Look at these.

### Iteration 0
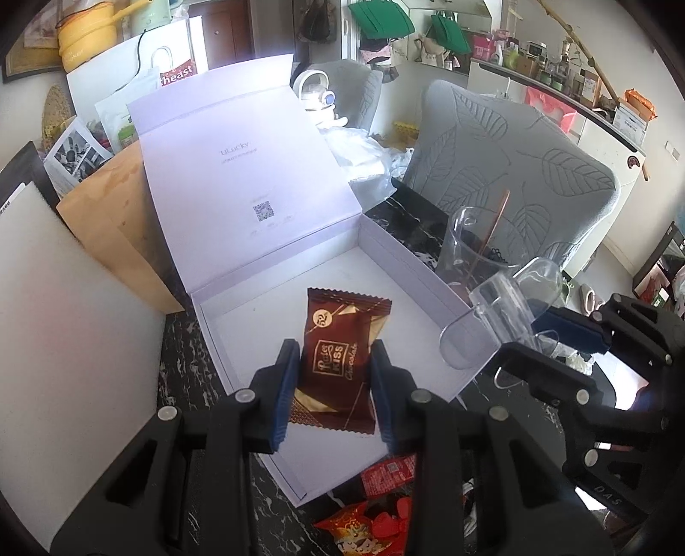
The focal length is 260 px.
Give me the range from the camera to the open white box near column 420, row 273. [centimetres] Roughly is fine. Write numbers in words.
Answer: Twenty-seven centimetres
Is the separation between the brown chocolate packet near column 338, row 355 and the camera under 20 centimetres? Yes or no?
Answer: Yes
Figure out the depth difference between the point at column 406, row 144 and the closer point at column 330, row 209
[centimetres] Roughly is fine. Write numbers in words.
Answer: One hundred eighty-one centimetres

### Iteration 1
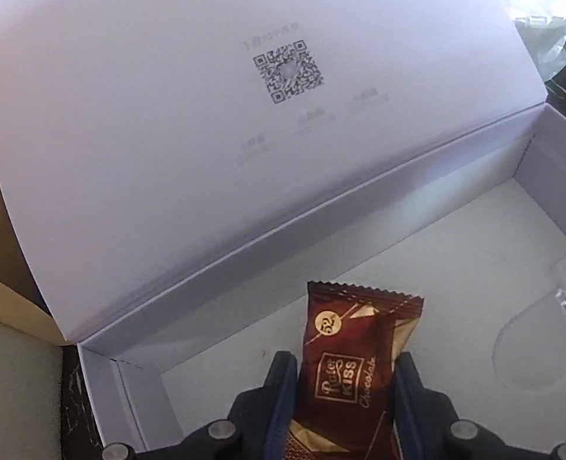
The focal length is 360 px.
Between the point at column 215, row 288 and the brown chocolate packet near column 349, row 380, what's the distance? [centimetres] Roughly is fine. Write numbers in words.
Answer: Six centimetres
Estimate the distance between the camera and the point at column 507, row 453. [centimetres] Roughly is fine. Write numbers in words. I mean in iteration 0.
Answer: Five centimetres
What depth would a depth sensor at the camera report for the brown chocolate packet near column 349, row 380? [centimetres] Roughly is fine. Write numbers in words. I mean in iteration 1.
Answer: Eleven centimetres
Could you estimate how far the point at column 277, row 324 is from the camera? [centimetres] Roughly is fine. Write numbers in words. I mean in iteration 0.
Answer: Twenty-eight centimetres
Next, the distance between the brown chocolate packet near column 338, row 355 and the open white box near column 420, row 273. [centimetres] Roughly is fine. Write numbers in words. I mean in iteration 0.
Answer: Eighteen centimetres
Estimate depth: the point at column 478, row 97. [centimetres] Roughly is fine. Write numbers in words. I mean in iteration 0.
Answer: Forty centimetres
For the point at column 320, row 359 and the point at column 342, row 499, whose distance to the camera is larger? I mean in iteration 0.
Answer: The point at column 342, row 499
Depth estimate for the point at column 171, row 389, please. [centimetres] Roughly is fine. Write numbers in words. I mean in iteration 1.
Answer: Fifteen centimetres
